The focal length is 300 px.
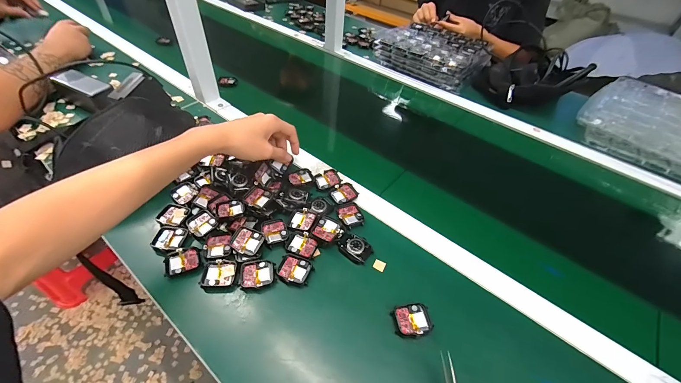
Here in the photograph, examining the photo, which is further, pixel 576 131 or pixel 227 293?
pixel 576 131

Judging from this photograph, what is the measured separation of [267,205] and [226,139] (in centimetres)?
11.5

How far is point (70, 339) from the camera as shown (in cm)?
99.2

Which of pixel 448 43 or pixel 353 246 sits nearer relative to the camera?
pixel 353 246

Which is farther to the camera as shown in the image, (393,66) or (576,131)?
(393,66)

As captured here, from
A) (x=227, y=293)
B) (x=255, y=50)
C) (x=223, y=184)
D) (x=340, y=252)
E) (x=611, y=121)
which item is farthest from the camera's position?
(x=255, y=50)

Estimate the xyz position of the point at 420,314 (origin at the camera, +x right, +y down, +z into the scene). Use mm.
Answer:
(101, 154, 374)

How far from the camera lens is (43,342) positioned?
98.0 centimetres

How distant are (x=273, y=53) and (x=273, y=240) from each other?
1426 millimetres

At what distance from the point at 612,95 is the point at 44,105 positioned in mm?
1270

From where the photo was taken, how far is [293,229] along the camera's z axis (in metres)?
0.452

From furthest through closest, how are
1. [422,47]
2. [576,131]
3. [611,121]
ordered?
[422,47] → [576,131] → [611,121]

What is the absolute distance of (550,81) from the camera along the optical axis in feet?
2.735

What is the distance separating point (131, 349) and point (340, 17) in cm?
124.3

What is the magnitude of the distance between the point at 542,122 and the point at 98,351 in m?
1.520

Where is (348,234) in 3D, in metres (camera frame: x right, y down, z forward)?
(0.012, 0.065, 0.448)

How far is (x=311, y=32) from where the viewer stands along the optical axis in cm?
105.2

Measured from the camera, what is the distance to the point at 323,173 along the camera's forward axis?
531 millimetres

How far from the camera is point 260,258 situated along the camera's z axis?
0.414 metres

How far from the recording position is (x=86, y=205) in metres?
0.303

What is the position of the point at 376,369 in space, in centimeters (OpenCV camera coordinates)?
(4.3, 21.1, 35.4)

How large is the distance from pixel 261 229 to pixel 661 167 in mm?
808

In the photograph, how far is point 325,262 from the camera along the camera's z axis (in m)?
0.422
